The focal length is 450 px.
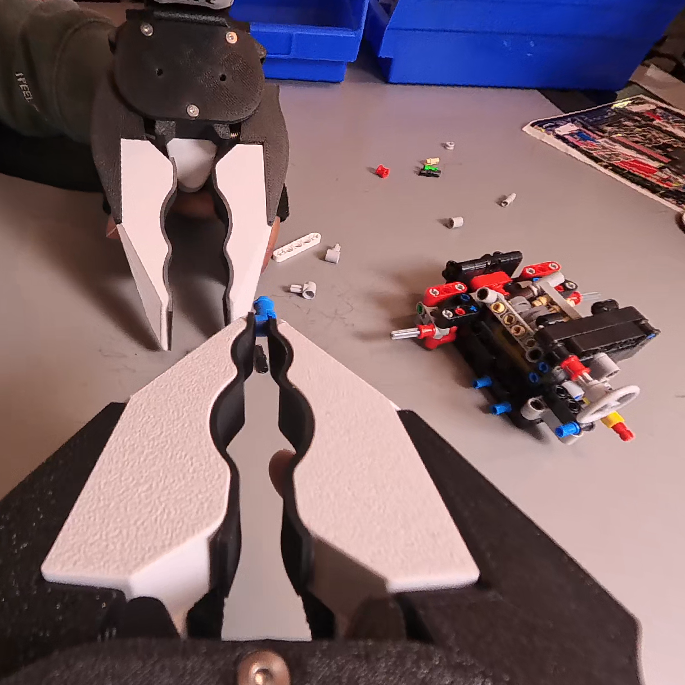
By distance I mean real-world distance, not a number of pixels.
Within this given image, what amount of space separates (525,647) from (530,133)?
50.0cm

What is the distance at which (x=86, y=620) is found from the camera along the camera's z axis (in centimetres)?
5.2

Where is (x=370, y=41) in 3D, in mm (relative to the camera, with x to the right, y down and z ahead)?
(22, -325, 521)

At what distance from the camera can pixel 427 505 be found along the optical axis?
7.6 cm

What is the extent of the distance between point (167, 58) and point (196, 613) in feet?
0.79

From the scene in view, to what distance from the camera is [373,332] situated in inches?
10.38

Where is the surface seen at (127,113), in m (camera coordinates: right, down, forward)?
(-0.105, -0.110, 0.208)

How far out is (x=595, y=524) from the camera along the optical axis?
0.21 m

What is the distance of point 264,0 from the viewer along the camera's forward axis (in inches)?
25.20

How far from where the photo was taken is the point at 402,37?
1.576 feet

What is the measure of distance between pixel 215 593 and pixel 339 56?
48.5 cm

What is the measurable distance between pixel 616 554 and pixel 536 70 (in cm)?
50.9

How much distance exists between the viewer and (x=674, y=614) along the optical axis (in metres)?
0.19

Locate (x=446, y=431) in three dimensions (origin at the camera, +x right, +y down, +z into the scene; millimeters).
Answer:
(47, 44, 228)

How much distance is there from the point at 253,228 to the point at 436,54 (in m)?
0.39

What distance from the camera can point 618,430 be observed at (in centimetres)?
22.0

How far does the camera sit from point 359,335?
26.0 cm
